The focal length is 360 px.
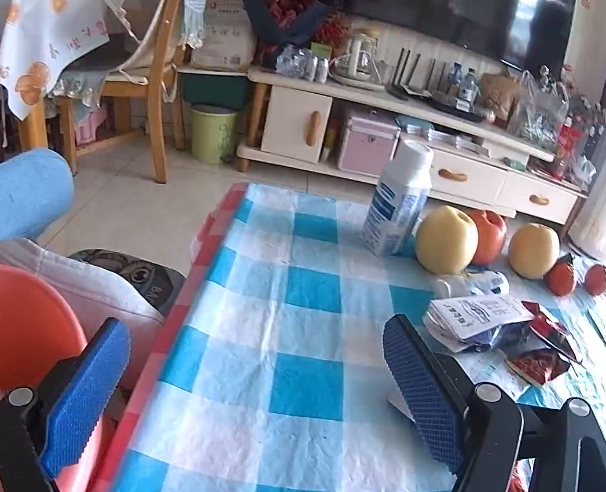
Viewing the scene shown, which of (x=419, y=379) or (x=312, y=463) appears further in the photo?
(x=312, y=463)

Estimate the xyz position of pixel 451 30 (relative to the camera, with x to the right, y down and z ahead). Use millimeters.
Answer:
(720, -963, 1323)

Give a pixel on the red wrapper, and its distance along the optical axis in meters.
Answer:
[540, 351], 0.299 meters

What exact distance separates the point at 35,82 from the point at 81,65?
0.855 ft

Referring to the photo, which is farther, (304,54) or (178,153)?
(178,153)

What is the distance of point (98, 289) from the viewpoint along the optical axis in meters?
0.273

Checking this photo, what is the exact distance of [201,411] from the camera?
22.1cm

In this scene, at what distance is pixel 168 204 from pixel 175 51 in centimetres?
70.1

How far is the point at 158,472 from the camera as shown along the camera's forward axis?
0.175 metres

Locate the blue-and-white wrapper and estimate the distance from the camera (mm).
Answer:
[474,320], 291 mm

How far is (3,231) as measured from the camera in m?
0.364

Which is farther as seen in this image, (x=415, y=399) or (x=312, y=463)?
(x=312, y=463)

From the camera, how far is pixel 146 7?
1.029 meters

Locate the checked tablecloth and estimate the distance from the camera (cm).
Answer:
(286,380), 26.0 cm

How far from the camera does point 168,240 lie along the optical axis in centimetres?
107.5

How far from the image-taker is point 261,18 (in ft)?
3.841

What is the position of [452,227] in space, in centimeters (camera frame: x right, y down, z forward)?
(17.1, -1.9, 38.0)

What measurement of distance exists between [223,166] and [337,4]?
0.875 m

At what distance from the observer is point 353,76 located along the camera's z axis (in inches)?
51.25

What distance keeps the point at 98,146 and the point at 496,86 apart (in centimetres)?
195.7
